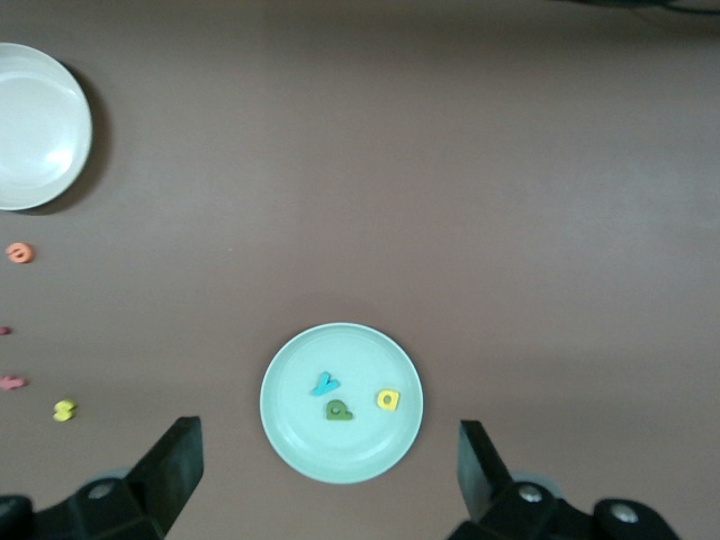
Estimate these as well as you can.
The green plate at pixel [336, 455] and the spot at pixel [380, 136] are 40.1 centimetres apart.
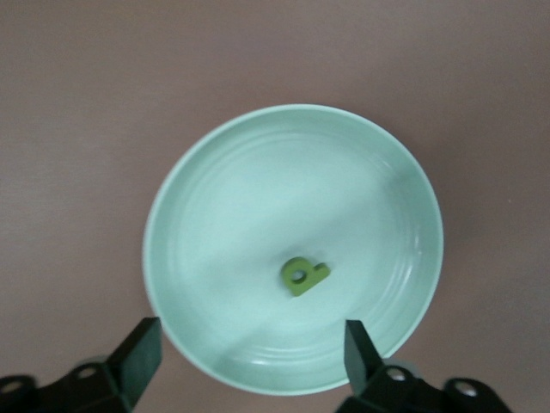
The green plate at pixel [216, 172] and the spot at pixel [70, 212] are 10.1 centimetres apart.
